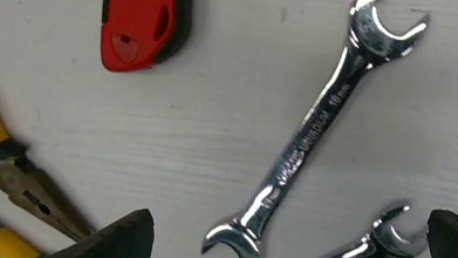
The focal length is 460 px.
> If the photo were rotated 360 degrees, which side would the smaller wrench located at <383, 240> end up on, left or right?
right
> Suppose a robot must pull the bigger wrench located at <373, 45>, not push it, so it ends up further off-centre in the image. Which side of the bigger wrench located at <373, 45> should the gripper hold, left or right?
right
